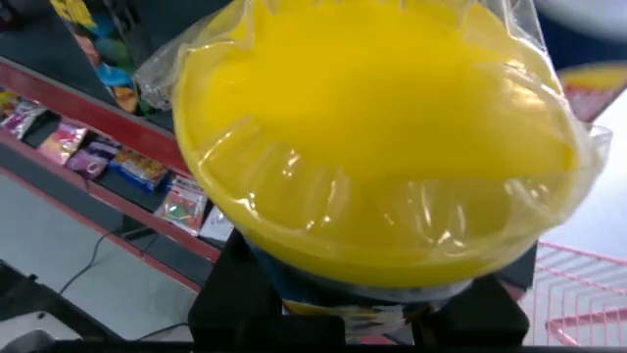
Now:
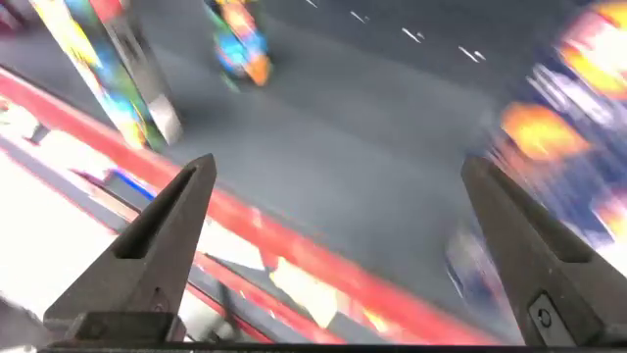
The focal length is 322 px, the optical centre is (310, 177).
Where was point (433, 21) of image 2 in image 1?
out of view
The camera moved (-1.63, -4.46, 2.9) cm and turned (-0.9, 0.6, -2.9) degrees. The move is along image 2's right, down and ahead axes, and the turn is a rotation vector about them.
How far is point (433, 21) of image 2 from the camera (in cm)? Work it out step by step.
Match in image 1: out of view, so can't triangulate
Estimated depth ≈ 39.6 cm
